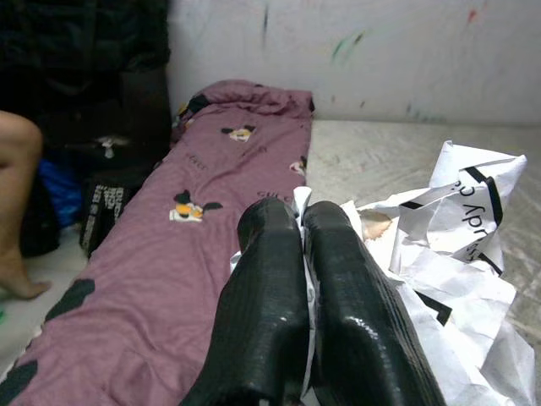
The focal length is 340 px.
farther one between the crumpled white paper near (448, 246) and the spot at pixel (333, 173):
The spot at pixel (333, 173)
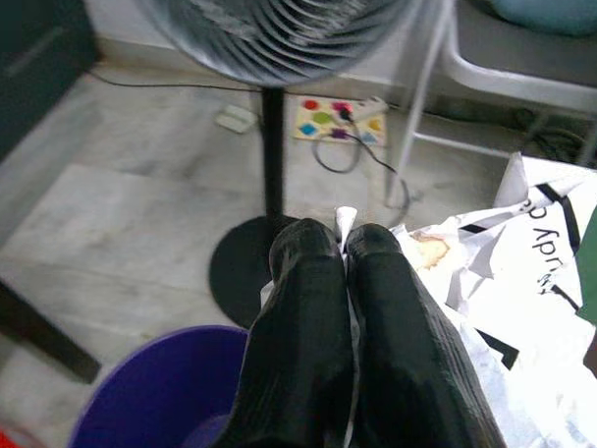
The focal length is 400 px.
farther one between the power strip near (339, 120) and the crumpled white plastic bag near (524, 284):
The power strip
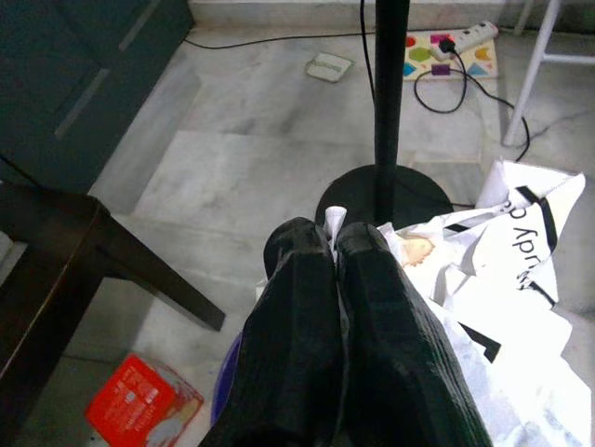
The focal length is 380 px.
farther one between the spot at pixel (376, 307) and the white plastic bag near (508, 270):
The white plastic bag near (508, 270)
